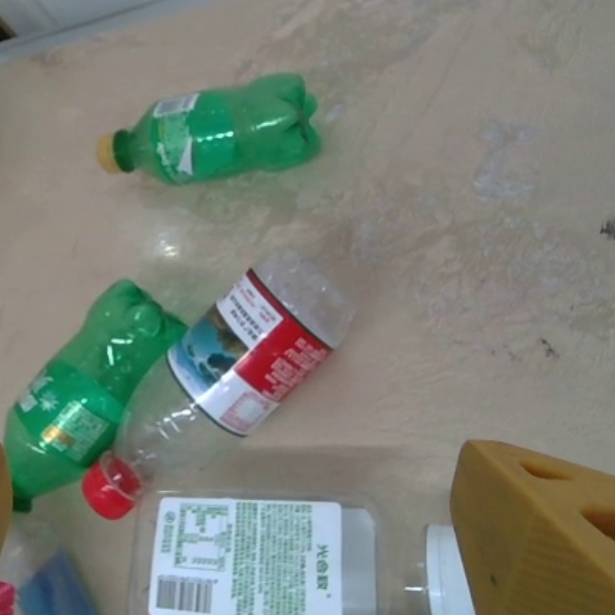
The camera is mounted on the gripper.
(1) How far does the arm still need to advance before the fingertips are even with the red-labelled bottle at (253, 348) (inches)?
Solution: 6.7 inches.
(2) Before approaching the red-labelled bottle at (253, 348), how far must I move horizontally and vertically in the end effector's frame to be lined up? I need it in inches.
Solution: Right by 0.4 inches and down by 4.0 inches.
